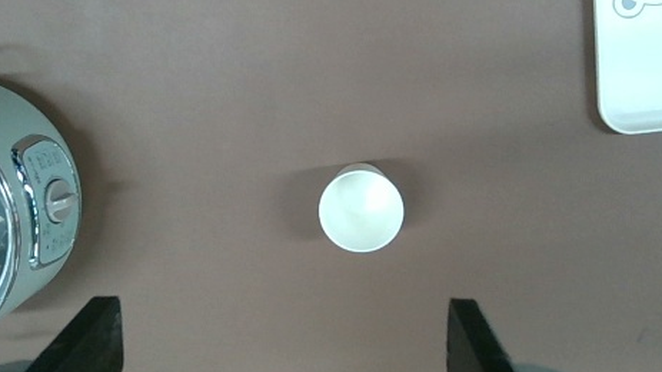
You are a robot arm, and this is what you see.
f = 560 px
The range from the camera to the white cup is 0.535 m.
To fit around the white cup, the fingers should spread 0.079 m.
